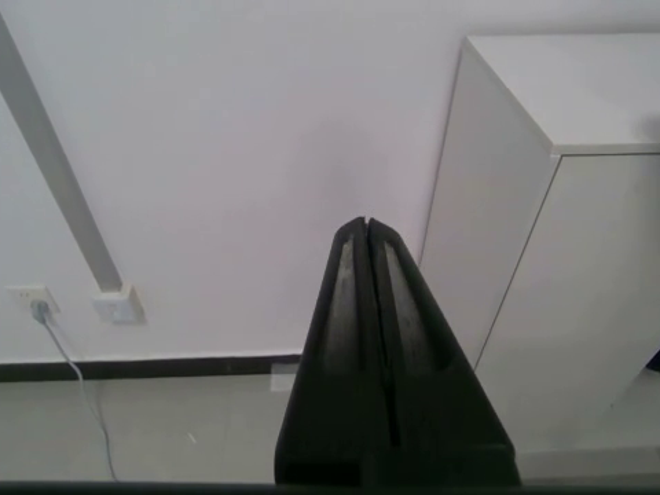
Between the surface at [131, 303] and the surface at [169, 88], the lens is nearest to the surface at [169, 88].
The scene depth at the surface at [498, 200] is 0.431 metres.
The distance from the camera to the surface at [637, 73] is 0.412 metres.
Along the camera's viewing axis, the surface at [134, 464] is 0.799 metres out.
